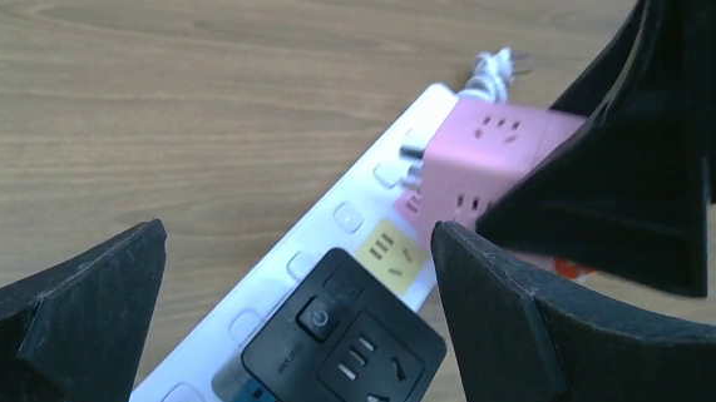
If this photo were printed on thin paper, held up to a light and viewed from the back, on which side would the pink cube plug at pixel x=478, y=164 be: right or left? left
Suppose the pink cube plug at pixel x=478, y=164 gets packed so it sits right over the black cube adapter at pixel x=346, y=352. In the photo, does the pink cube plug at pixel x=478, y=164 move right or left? left
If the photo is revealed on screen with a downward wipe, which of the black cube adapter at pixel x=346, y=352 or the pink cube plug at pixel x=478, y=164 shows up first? the pink cube plug
